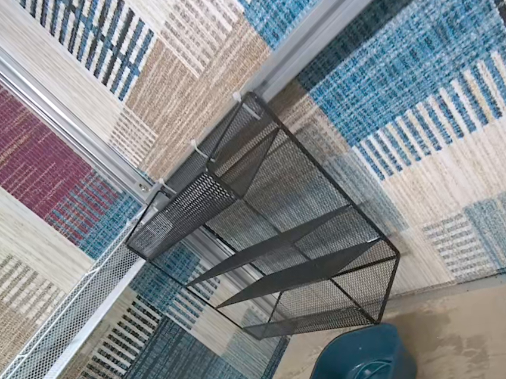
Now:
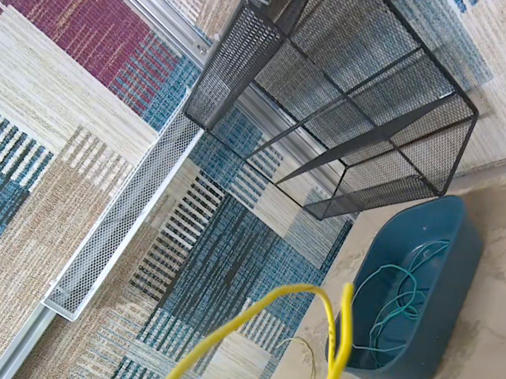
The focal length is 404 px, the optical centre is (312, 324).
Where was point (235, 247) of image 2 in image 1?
[171, 369]
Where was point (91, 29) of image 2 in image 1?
[31, 167]
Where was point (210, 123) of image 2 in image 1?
[151, 254]
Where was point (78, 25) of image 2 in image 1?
[17, 163]
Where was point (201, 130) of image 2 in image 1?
[141, 259]
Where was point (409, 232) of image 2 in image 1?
[347, 352]
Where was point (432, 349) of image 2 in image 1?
out of view
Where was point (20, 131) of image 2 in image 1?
out of view
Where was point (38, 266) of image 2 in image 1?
out of view
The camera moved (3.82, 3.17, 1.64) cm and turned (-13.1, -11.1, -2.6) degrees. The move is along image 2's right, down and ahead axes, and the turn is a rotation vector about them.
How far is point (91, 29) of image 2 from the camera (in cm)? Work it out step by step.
Same point in image 1: (31, 167)
Lens distortion: small, but non-square pixels can throw off triangulation
Depth by eye ~ 67.4 cm
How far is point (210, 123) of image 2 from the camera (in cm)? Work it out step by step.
Same point in image 1: (151, 254)
Lens distortion: small, but non-square pixels can throw off triangulation
Depth by eye ~ 64.7 cm
